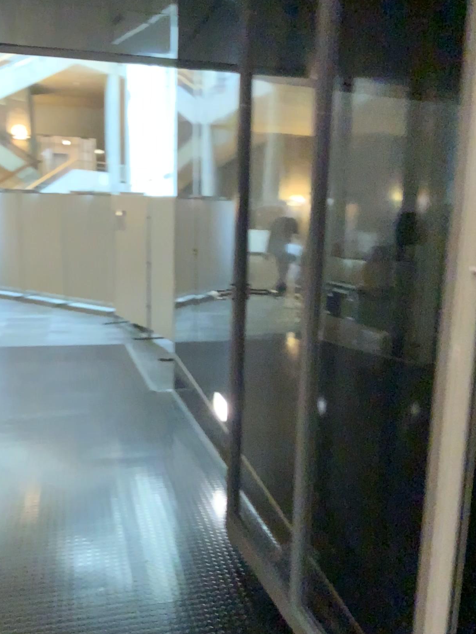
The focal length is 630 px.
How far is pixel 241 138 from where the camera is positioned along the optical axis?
2.45m

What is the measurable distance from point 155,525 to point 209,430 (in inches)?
42.1

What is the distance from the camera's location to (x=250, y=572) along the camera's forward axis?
244cm

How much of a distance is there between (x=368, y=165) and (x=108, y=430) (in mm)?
3051

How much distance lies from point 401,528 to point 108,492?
6.47ft

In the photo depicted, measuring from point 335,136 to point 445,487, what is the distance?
3.08 ft

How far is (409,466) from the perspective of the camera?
1668mm

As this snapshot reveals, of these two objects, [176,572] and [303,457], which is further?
[176,572]

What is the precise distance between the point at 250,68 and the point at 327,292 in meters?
1.04

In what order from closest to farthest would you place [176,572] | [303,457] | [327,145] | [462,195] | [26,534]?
[462,195], [327,145], [303,457], [176,572], [26,534]

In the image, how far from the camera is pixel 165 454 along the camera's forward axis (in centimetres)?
388

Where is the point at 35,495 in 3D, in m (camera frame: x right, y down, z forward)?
(-1.04, 0.91, 3.23)

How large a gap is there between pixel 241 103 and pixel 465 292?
1457 mm

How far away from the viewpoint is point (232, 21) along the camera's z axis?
3.72 meters

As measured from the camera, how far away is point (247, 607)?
2.25 metres

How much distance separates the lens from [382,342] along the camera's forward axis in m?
1.76

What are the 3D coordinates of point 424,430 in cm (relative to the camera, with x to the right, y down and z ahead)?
(46, 28, 155)

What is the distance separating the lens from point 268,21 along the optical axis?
2.29 metres

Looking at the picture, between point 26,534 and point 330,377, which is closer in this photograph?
point 330,377

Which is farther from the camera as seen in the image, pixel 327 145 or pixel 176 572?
pixel 176 572

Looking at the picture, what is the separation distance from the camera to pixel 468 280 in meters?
1.26

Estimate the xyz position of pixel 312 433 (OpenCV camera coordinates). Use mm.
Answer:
(226, 356, 1914)

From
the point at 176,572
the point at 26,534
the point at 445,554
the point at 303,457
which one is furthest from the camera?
the point at 26,534
